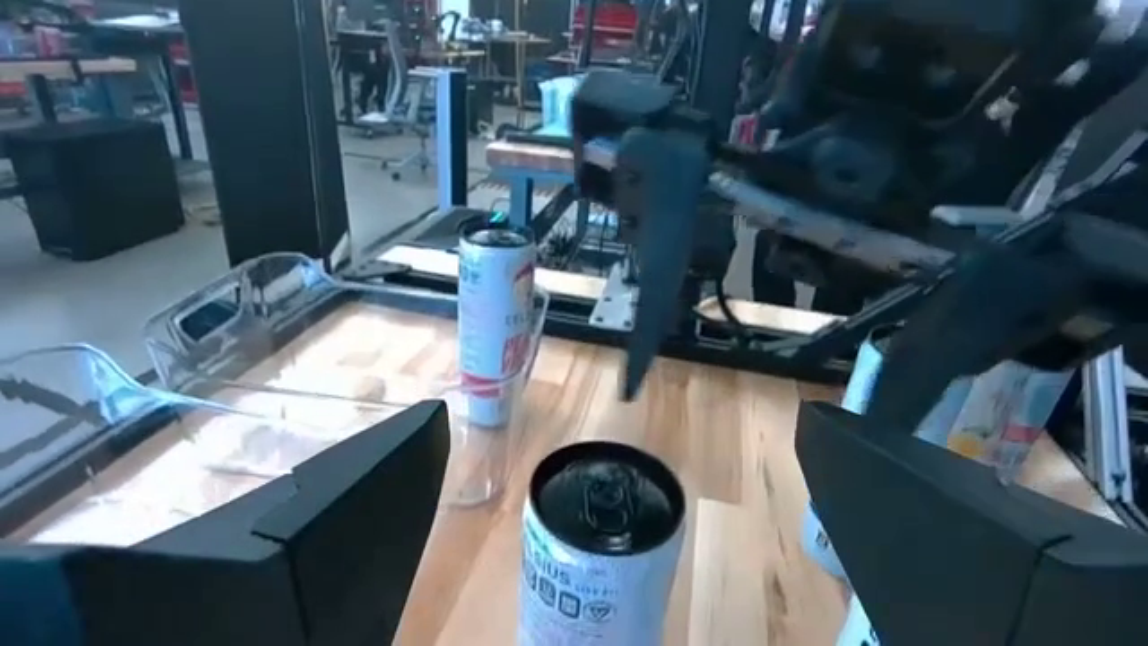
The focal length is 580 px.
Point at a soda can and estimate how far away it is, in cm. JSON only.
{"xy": [495, 244], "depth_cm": 39.4}
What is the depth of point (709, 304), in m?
0.694
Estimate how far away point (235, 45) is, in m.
2.307
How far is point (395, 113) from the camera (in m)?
4.789
